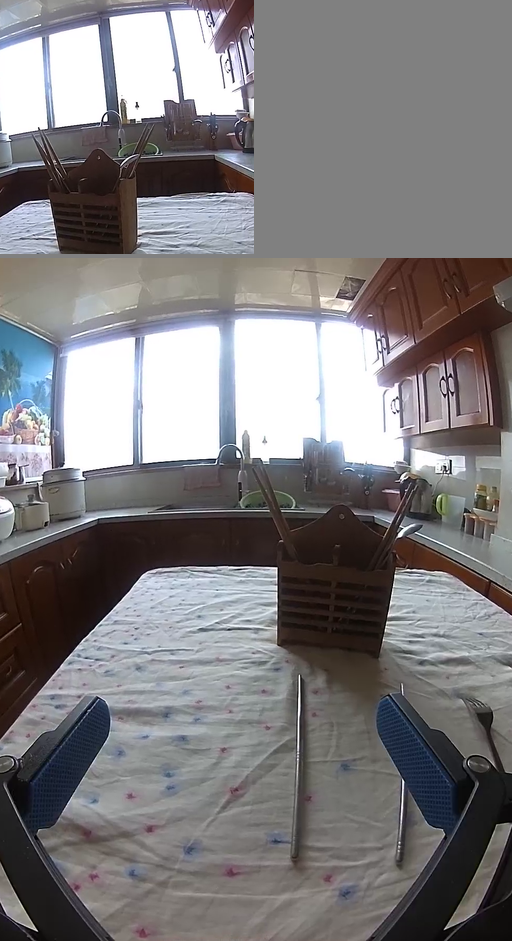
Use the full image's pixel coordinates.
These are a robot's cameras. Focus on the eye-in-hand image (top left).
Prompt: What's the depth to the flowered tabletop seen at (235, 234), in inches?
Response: I'd estimate 16.2 inches.

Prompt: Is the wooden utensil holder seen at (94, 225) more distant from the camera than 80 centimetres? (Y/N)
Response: N

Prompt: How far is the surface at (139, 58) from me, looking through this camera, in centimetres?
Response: The camera is 238.5 centimetres from the surface at (139, 58).

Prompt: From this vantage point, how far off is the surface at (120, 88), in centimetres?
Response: Looks like 239.1 centimetres.

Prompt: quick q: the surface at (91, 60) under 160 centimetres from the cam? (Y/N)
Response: N

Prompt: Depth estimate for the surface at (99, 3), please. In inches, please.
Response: Depth: 87.9 inches.

